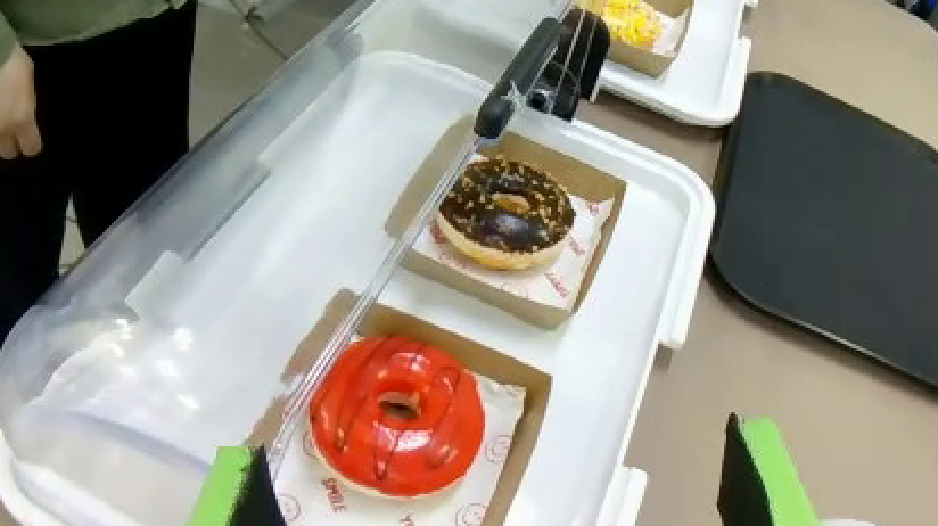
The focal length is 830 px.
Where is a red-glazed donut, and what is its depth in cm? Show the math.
Pixel: (397, 413)
Edges: (331, 373), (471, 466)
Apparent size = sqrt((471 - 331)**2 + (466 - 373)**2) = 168 px
Real size ~ 8.9 cm
Depth = focal length * real size / apparent size = 830 * 8.9 / 168 = 44.0 cm
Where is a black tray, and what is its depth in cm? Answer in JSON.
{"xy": [848, 237], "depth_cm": 63.5}
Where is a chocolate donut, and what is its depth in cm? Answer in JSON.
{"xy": [508, 215], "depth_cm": 53.5}
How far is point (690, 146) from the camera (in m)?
0.684
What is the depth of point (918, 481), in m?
0.467
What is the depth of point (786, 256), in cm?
60.6
